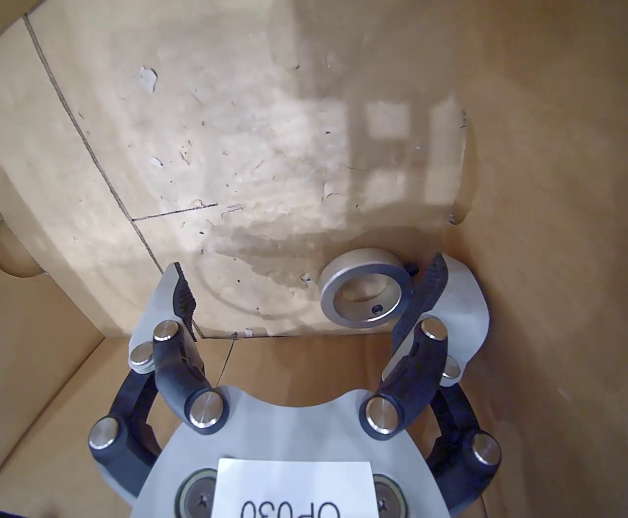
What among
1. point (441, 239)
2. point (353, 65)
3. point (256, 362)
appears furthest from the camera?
point (256, 362)

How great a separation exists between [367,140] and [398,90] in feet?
0.076

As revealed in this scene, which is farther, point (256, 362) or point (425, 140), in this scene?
point (256, 362)

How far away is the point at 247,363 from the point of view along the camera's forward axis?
185mm

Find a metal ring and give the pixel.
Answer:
[344,313]

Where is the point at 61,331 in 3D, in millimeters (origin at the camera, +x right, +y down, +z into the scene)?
(-202, 67, 193)

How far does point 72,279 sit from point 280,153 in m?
0.200

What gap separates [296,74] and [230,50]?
0.029m

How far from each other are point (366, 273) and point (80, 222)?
18.6cm

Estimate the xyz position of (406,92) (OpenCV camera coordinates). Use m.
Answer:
(0.047, -0.069, 0.097)

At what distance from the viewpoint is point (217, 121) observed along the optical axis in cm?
11.2

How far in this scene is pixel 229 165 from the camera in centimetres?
12.3

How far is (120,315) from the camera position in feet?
0.665

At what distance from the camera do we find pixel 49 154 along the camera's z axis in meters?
0.128

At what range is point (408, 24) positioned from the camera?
3.30 inches

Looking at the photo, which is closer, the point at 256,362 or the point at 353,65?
the point at 353,65

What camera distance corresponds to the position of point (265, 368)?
0.180 meters

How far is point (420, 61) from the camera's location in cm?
9.0
